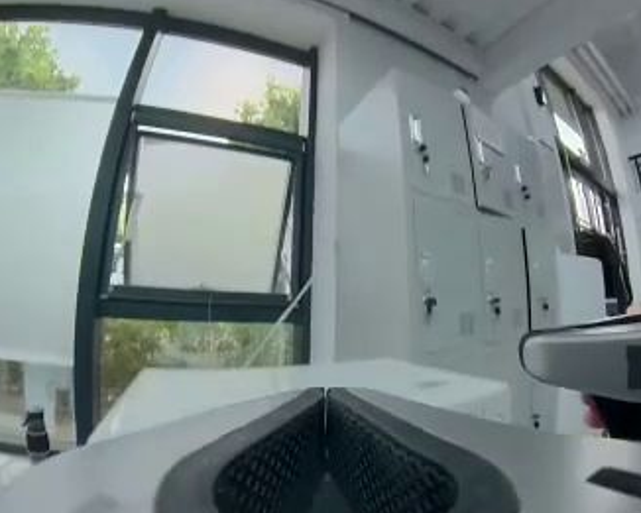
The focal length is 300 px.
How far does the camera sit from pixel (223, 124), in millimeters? roughly 1320 mm
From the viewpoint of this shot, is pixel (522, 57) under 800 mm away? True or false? false
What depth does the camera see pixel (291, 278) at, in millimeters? roughly 1363 mm
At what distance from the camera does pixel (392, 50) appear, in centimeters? roughly 151.8 cm
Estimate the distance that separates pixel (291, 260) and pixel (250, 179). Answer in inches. roughly 18.4 in
